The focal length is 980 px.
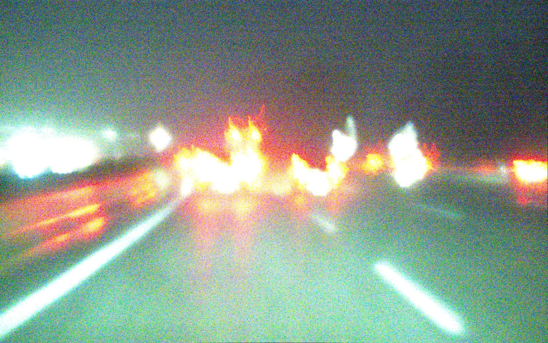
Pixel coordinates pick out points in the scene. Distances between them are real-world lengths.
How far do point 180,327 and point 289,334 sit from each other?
998 mm

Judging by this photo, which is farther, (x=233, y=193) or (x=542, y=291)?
(x=233, y=193)

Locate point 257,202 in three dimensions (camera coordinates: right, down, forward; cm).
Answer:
(-51, 114, 3297)

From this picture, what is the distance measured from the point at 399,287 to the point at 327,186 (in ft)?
84.4

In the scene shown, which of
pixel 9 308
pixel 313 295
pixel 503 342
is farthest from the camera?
pixel 313 295

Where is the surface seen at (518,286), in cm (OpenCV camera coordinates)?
(288, 137, 1144)

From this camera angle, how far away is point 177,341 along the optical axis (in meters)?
7.97

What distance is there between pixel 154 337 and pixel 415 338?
2187 mm

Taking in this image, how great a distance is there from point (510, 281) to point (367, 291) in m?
2.09

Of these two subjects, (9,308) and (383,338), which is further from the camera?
(9,308)

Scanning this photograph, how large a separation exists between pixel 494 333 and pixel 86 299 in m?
4.27

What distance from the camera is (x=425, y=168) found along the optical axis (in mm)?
70140

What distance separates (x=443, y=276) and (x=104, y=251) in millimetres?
5394

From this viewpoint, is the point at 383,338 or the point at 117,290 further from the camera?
the point at 117,290

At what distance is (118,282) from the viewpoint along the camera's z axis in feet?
37.5

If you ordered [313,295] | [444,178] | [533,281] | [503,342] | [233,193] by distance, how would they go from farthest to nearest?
[444,178]
[233,193]
[533,281]
[313,295]
[503,342]

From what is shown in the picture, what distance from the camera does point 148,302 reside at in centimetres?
991

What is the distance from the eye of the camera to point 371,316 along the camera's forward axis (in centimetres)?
914

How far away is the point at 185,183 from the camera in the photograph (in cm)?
3278

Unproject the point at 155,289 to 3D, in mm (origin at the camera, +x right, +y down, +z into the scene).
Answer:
(-1313, 1356, 11012)

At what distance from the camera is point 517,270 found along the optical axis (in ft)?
42.1

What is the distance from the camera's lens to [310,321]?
29.0 feet

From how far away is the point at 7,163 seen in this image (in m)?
20.0
